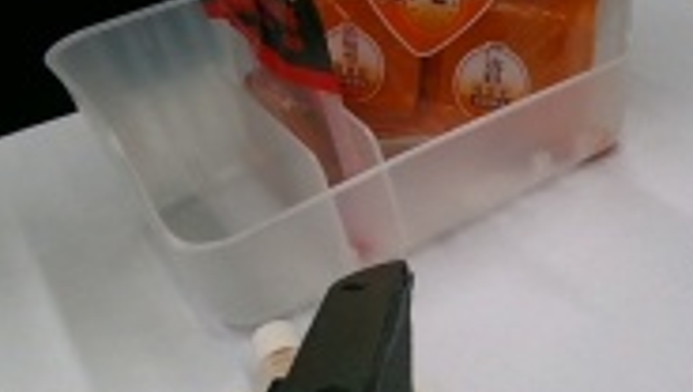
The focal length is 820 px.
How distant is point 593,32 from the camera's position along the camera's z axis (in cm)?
36.9

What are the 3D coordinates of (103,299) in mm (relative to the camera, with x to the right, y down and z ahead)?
(-105, 47, 383)

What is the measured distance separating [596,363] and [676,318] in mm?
37

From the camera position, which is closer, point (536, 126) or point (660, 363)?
point (660, 363)

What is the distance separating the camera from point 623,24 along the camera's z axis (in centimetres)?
36.8

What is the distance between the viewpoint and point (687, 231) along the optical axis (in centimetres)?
32.7

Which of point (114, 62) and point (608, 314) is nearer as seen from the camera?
point (608, 314)

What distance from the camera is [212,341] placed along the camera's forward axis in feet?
1.121

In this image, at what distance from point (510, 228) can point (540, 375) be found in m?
0.090

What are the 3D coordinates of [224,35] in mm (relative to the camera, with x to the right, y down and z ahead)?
(-56, -76, 419)

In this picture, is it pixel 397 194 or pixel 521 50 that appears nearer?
pixel 397 194

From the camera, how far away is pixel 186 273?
32.2cm

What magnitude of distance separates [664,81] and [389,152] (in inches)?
6.23

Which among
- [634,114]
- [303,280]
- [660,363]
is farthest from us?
[634,114]

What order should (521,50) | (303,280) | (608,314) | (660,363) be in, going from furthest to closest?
(521,50) > (303,280) > (608,314) > (660,363)

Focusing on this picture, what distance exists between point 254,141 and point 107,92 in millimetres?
70

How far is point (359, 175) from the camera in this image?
0.338 meters

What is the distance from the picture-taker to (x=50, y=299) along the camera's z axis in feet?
1.286

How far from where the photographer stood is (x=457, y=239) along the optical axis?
0.359 meters

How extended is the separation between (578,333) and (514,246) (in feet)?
0.204

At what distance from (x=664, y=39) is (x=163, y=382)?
13.50 inches

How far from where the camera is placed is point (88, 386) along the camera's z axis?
0.337 meters

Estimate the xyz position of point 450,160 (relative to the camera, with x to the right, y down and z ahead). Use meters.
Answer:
(0.043, -0.015, 0.336)
